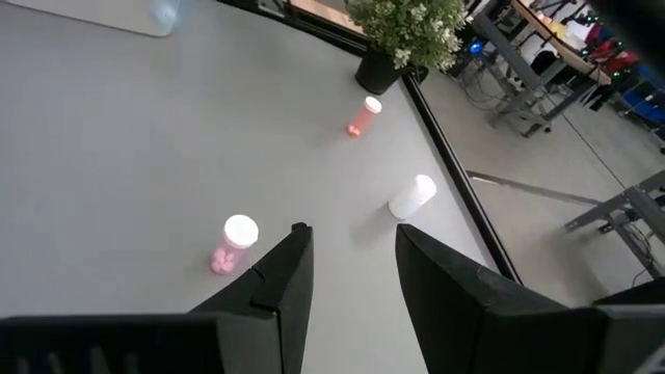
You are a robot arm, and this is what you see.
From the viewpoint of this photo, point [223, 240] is 25.4 centimeters away.
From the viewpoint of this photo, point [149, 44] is 41.7 centimeters away.
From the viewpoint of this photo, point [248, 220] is 26.0 centimeters away.
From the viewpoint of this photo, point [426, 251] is 8.3 centimeters away.
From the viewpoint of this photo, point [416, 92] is 68.1 centimeters away.
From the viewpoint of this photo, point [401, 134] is 57.8 centimeters away.
